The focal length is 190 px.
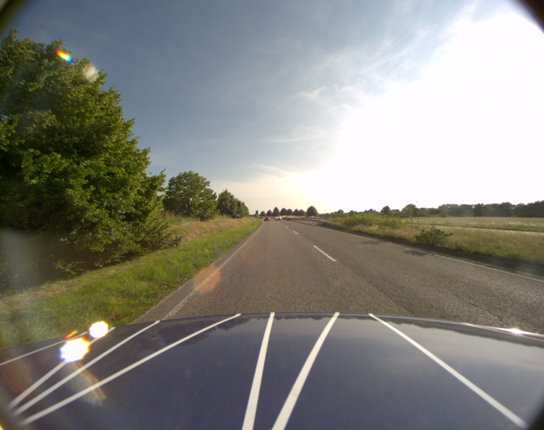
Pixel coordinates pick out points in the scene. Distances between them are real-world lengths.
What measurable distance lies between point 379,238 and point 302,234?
6.02m

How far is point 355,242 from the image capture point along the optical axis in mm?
10601

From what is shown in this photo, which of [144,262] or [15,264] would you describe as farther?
[144,262]

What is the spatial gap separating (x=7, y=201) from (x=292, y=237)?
12550 mm

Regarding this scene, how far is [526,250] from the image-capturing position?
559 cm

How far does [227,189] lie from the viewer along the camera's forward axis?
37.6m

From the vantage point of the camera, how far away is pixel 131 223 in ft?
29.9

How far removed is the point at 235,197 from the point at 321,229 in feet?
71.3

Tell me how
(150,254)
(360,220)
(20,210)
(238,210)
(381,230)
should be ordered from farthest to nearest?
1. (238,210)
2. (360,220)
3. (381,230)
4. (150,254)
5. (20,210)

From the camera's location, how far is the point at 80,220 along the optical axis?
16.4ft

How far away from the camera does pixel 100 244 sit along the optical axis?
5.47 m

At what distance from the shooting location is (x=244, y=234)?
50.1ft

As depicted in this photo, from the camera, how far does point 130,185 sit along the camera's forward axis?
6685 millimetres

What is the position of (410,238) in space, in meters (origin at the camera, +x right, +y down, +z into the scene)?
(6.48, 1.00, 9.00)

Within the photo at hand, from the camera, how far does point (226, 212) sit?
34.8 metres

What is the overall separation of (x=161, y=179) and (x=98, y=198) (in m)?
3.29

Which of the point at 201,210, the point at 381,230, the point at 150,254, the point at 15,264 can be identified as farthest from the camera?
the point at 201,210

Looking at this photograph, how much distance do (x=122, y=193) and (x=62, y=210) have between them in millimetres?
1666

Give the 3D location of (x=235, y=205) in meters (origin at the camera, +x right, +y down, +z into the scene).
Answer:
(-7.00, -2.12, 35.52)

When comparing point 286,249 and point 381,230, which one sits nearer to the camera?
point 286,249

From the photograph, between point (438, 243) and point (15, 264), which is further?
point (438, 243)

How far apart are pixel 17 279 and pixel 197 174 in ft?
55.5

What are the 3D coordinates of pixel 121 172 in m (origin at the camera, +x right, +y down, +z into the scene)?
(-5.84, -1.73, 7.36)
